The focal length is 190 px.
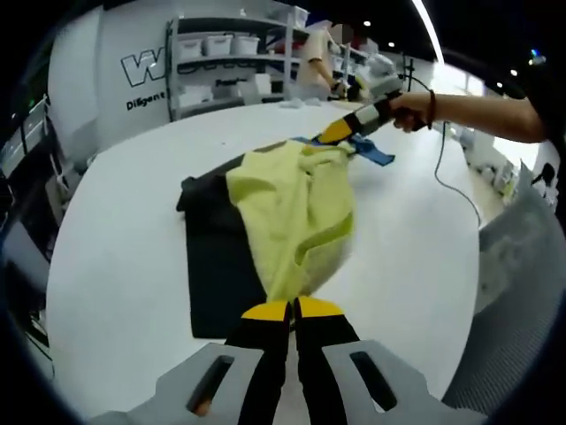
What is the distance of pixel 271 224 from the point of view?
0.645 feet

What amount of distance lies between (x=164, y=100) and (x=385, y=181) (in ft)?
8.614

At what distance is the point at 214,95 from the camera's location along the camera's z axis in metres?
2.168

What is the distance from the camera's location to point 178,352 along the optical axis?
3.97 inches

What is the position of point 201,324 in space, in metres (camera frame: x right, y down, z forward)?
(-0.072, 0.094, 0.125)

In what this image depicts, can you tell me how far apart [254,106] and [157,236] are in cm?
101.4

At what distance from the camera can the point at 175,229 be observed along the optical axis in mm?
207

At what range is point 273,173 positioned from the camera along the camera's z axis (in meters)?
0.275

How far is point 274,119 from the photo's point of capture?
673mm

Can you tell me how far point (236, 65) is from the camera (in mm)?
2105

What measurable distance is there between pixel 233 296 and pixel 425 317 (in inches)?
7.44

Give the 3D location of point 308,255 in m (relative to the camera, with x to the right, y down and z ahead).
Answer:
(0.018, 0.037, 0.158)

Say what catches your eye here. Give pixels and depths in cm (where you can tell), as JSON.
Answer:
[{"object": "white round table", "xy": [115, 265]}, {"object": "cable", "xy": [436, 170]}, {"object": "dark template", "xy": [212, 257], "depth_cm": 17.9}]

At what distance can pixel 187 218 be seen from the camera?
22.2cm

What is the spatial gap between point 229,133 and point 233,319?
521mm

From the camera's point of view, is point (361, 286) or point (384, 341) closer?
point (384, 341)
